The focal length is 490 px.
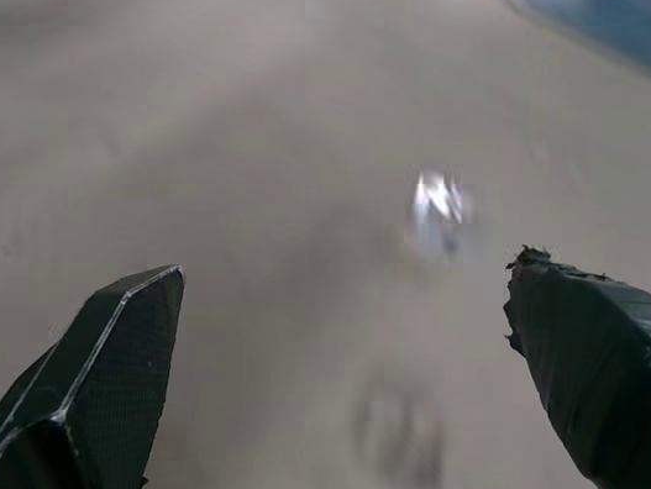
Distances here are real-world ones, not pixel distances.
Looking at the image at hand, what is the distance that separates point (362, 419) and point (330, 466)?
0.023 meters

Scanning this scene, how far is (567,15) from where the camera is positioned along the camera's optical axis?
0.382 m

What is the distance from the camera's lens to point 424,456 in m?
0.194

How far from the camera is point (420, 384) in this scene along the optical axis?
21.3 cm

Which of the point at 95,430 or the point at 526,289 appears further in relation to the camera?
the point at 526,289

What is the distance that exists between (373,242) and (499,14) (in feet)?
0.892

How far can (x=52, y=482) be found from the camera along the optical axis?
0.192 ft

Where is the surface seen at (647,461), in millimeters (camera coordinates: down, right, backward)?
(29, 43, -67)

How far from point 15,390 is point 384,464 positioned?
0.161m

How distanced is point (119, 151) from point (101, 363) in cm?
23.8

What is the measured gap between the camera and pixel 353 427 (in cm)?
20.1

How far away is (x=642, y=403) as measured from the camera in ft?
0.221

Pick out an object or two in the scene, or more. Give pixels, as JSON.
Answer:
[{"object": "shiny scrap", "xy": [442, 205]}]

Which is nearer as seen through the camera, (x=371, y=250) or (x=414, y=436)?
(x=414, y=436)

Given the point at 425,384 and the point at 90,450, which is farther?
the point at 425,384

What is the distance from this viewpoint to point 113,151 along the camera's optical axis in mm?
274

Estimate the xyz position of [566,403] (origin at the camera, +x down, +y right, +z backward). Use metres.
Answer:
(0.026, 0.040, -0.083)

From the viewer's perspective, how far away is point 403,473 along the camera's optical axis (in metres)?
0.190
